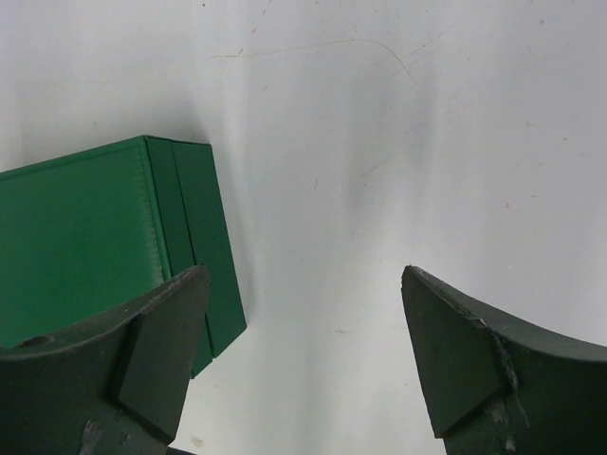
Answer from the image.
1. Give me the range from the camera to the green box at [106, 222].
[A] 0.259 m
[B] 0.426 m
[A] 0.259 m
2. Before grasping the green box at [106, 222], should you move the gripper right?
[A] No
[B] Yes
[A] No
